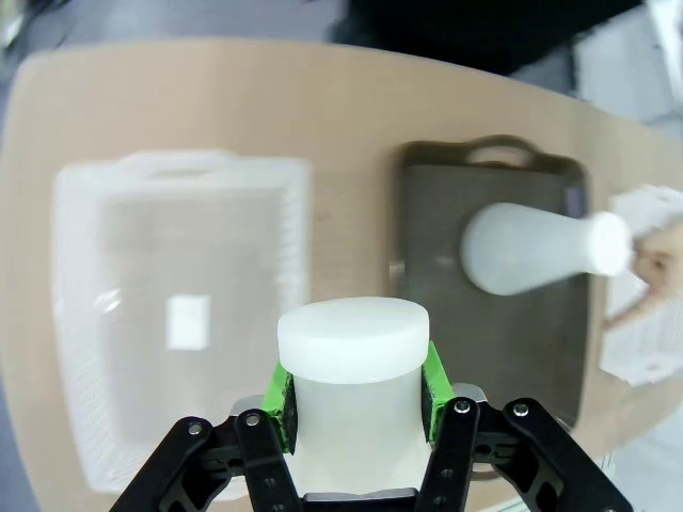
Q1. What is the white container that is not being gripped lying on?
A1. Tray

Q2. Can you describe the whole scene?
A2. A black gripper with green parts holds a white capped container over a light wooden table. A white plastic basket is on the left, and a dark tray with another white container lying on it is on the right. Part of another white basket, with a tan object, is visible at the right edge.

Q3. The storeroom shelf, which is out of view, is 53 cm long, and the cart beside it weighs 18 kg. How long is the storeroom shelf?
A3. 53 cm

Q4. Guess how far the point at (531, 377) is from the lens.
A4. 45.3 centimeters

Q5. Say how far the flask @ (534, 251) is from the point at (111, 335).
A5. 41.2 centimeters

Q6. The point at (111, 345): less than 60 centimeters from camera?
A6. yes

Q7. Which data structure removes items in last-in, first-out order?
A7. A stack

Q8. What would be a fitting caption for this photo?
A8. A robot gripper holds a white capped container above a table with a basket and a dark tray.

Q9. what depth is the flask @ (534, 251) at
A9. 32.5 centimeters

